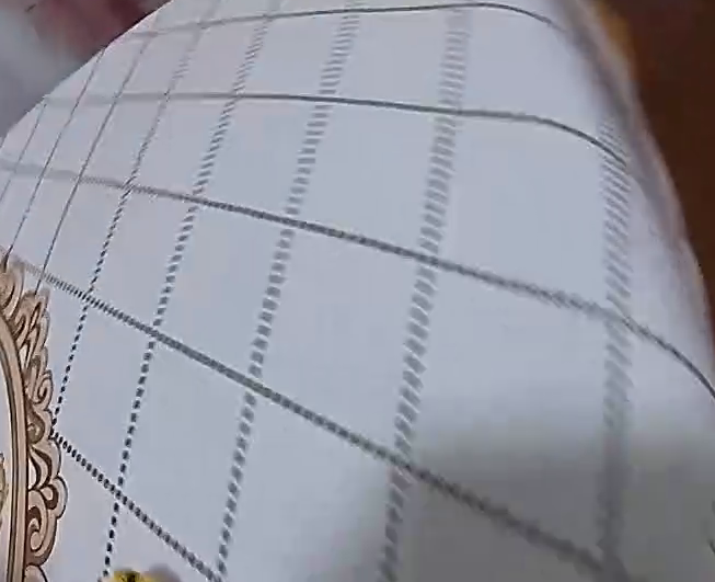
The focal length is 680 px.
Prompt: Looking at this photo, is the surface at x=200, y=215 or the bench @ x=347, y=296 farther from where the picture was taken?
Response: The surface at x=200, y=215

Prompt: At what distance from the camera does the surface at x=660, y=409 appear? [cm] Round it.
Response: 15 cm

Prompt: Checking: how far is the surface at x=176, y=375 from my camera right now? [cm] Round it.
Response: 24 cm

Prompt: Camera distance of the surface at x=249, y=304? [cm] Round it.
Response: 23 cm

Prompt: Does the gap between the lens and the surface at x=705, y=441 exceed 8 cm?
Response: Yes

